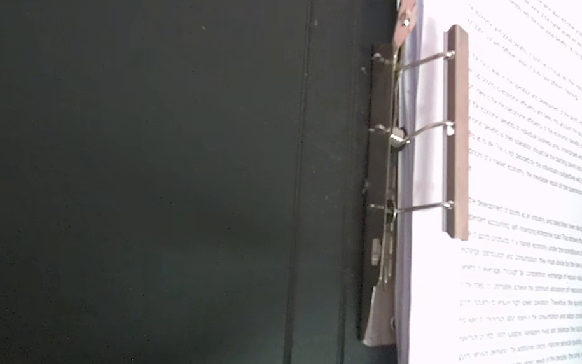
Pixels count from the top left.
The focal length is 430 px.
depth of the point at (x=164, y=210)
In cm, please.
approximately 10.8 cm
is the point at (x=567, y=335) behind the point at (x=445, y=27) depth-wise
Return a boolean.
true
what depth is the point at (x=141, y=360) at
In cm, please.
approximately 10.1 cm
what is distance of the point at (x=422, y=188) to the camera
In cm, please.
approximately 13.9 cm
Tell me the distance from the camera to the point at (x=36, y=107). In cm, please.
approximately 9.6 cm
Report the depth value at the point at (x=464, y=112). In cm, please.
approximately 14.1 cm
